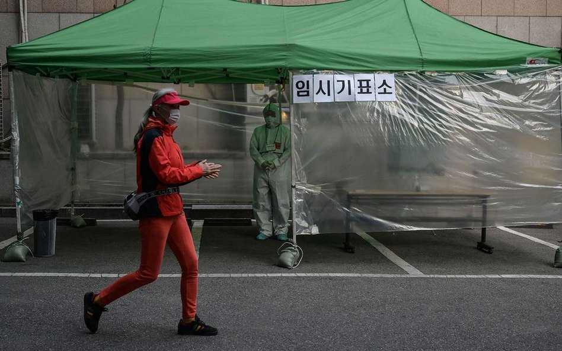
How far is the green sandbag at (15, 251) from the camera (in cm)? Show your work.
Opposite edges: (3, 252), (29, 252)
Real size ~ 30.3 cm
Size in pixels = 29 - 3 = 26 px
Focal length ~ 590 px
Distance from the camera = focal length * real size / size in pixels = 590 * 30.3 / 26 = 687.6 cm
